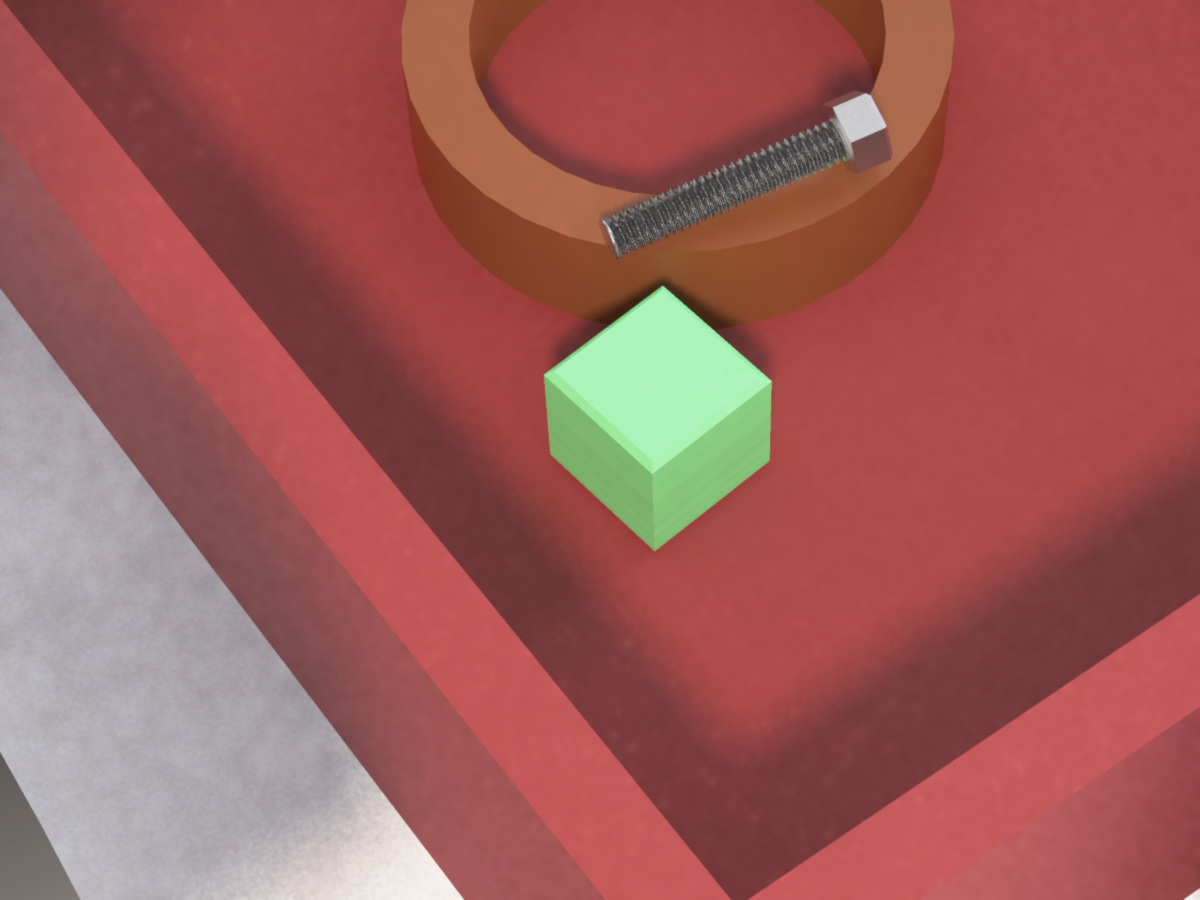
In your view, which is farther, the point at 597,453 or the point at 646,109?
the point at 646,109

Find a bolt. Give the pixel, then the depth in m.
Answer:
(757,175), 0.551 m

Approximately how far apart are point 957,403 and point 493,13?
0.118 metres

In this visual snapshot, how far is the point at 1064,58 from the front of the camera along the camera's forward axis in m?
0.605

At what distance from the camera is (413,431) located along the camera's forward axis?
564 millimetres

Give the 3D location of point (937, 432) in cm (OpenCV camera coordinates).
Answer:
(5.9, -0.3, 56.0)

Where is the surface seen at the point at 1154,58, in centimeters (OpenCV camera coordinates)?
(10.5, -7.4, 60.5)

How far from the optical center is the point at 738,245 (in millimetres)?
554

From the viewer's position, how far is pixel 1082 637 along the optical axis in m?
0.537

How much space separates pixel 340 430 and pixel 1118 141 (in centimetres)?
18.7

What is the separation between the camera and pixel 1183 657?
45.2cm

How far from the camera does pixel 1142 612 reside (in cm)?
53.9

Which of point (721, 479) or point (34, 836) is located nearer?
point (34, 836)

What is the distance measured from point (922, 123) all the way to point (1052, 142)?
38 millimetres

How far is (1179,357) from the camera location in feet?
1.861

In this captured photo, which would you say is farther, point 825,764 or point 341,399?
point 341,399

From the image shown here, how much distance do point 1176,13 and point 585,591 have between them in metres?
0.169

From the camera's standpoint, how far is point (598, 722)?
531 millimetres
